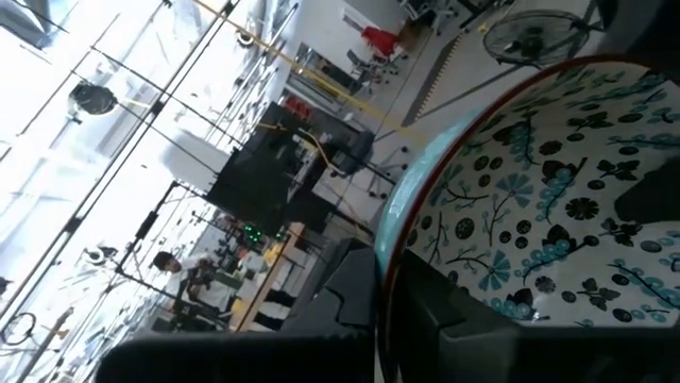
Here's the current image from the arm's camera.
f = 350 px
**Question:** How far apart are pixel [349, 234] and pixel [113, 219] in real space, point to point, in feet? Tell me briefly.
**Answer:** Roughly 8.3 feet.

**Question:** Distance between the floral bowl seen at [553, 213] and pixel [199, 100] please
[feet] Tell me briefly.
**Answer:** It's about 14.5 feet.

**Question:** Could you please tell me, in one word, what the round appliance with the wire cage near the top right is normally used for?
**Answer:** Cooling

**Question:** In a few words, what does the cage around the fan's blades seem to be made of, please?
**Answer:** Thin metal wire

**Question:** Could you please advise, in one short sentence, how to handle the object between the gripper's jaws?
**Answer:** Please grip it gently but securely by the rim, and avoid knocking it against anything.

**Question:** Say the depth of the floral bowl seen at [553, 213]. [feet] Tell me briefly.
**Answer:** Maybe 0.5 feet.

